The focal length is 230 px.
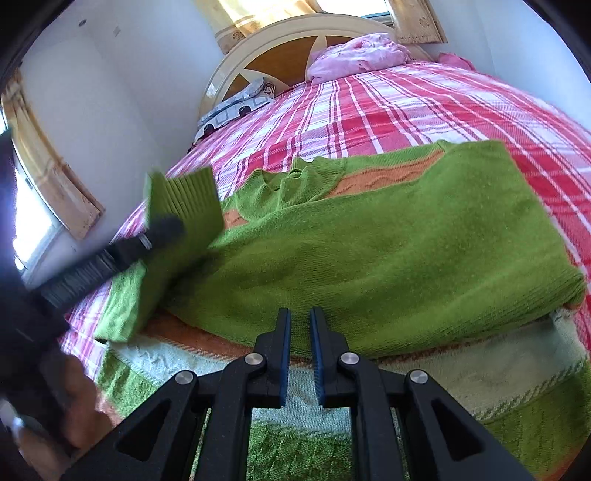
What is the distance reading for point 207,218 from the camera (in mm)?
177

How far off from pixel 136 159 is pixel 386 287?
2.060 metres

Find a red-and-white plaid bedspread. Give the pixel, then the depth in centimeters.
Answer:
(406, 107), 27.0 centimeters

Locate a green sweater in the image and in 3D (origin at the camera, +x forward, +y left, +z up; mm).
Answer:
[388,252], at (130, -55, 1)

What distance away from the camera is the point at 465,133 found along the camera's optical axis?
17.2 cm

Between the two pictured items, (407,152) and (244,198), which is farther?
(244,198)

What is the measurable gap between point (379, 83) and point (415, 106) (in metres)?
0.330

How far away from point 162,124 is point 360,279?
2.182 meters

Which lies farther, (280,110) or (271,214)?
(280,110)

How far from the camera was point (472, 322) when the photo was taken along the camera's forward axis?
73 mm

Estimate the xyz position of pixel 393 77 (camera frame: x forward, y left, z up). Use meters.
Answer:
(0.495, -0.299, 0.545)

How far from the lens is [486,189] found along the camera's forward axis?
0.100 meters

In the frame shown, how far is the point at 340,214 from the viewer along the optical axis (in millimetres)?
165

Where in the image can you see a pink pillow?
(358,55)

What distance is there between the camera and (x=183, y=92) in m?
1.297

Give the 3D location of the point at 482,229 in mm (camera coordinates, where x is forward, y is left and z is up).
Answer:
(94, -102, 14)

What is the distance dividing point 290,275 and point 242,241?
65 mm

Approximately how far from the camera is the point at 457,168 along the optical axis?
0.408 ft

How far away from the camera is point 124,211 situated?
1294 mm

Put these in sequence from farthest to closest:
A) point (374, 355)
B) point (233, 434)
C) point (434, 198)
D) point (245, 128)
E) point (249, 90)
point (249, 90)
point (245, 128)
point (434, 198)
point (374, 355)
point (233, 434)
